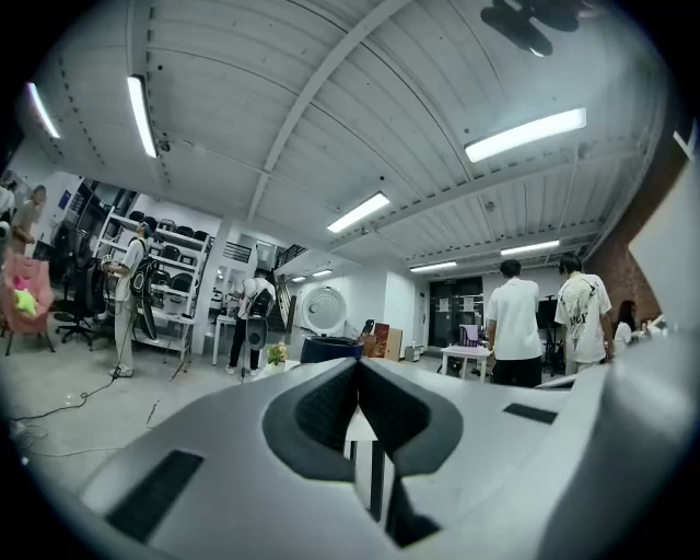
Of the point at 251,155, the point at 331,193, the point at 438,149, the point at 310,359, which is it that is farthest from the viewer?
the point at 331,193

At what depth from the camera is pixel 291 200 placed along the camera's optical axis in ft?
8.559

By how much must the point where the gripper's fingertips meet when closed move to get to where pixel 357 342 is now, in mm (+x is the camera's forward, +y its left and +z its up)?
(627, -3, -249)

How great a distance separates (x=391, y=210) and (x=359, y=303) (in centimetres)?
275.4

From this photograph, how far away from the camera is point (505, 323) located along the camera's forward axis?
1086 mm

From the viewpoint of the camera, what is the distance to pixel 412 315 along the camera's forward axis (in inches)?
186.64

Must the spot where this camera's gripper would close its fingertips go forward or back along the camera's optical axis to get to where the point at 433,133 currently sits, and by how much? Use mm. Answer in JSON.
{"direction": "forward", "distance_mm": 1159}

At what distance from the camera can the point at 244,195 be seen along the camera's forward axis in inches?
96.94

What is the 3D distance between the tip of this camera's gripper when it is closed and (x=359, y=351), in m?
0.594

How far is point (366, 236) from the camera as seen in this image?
3.622 meters

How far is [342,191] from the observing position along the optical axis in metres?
2.346

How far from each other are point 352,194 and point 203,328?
3436 millimetres

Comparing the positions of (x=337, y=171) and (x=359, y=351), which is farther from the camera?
(x=337, y=171)

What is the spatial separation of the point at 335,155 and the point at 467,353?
283.7 cm

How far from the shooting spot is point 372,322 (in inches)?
139.61

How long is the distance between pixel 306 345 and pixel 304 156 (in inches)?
84.61

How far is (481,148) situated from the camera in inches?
38.63

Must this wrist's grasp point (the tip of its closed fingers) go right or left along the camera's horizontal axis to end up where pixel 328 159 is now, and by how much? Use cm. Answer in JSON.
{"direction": "left", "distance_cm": 33.0}

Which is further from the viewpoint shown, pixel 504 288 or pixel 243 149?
pixel 243 149

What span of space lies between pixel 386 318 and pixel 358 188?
2982 millimetres

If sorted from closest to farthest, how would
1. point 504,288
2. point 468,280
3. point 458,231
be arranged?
point 504,288
point 458,231
point 468,280

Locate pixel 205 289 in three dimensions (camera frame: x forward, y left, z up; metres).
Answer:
(2.360, 2.680, -0.204)

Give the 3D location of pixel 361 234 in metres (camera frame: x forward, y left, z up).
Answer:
(3.260, -0.138, 0.877)

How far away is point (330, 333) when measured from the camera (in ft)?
2.844

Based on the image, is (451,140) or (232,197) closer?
(451,140)

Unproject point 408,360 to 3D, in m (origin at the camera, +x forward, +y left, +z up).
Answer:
(4.141, -1.477, -2.270)

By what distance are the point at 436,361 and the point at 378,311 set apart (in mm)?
2350
